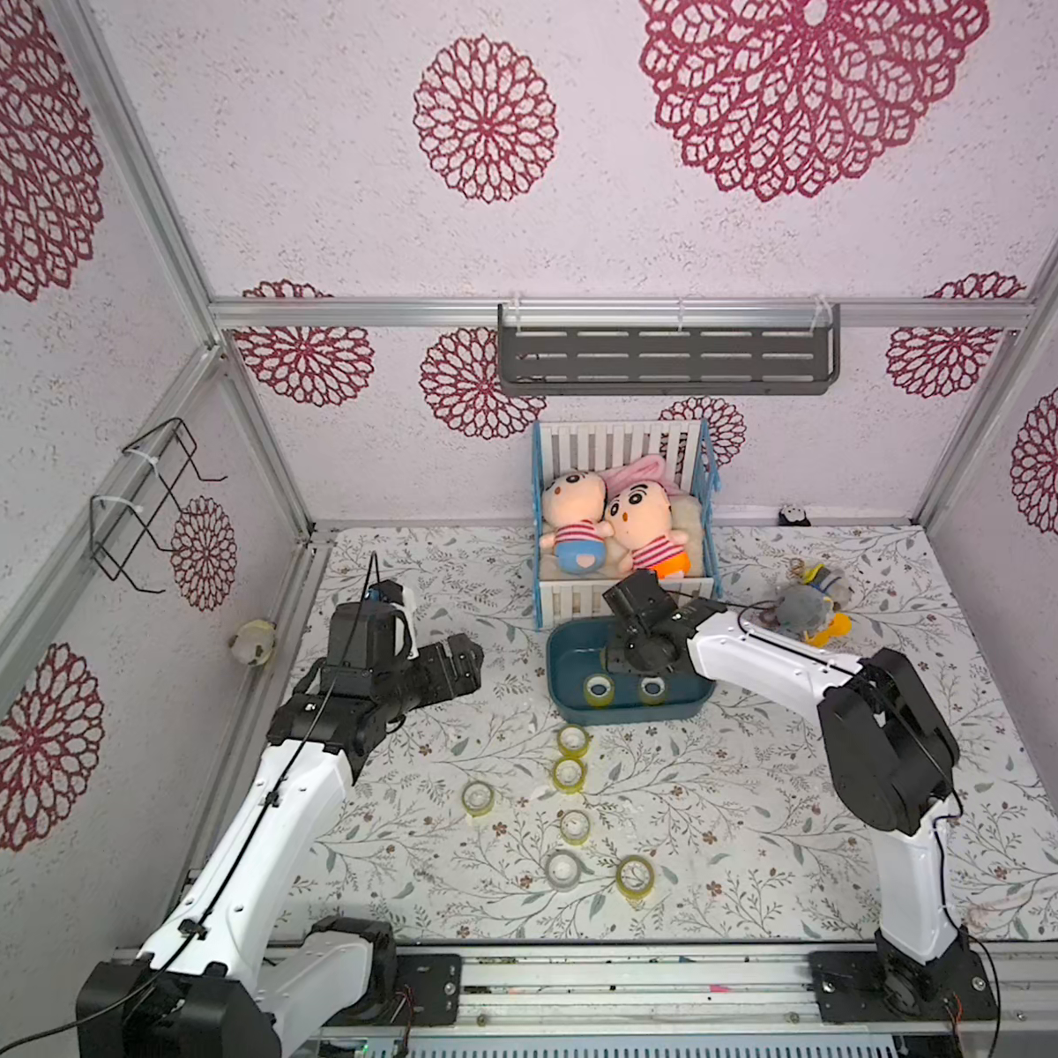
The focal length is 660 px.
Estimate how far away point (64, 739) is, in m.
0.713
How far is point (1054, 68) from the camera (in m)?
0.753
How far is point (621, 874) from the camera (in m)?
0.831
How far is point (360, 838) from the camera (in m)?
0.876
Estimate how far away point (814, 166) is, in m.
0.824
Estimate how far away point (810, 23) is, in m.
0.715
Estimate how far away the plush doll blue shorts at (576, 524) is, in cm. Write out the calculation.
Actual span: about 17.6 cm
Endpoints: (572, 577), (581, 472)
Apparent span = sqrt((581 - 572)^2 + (577 - 472)^2) = 105 px
Depth = focal length * actual span / apparent span = 660 * 17.6 / 105 = 110.6 cm
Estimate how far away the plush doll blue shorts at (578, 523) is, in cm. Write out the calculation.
Actual span: about 11.0 cm
Endpoints: (546, 520), (610, 526)
Apparent span = sqrt((610 - 546)^2 + (526 - 520)^2) = 64 px
Depth = focal length * actual span / apparent span = 660 * 11.0 / 64 = 113.4 cm
